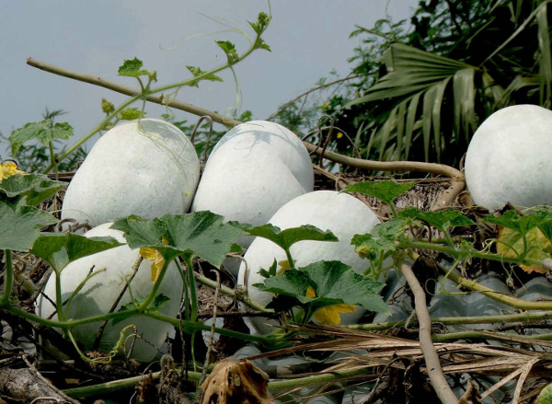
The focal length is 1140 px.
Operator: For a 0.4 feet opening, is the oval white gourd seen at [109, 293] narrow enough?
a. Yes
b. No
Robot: b
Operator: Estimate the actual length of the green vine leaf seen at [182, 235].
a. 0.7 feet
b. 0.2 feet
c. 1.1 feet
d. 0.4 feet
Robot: a
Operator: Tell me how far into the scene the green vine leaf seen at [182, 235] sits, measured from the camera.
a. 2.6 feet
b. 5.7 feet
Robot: b
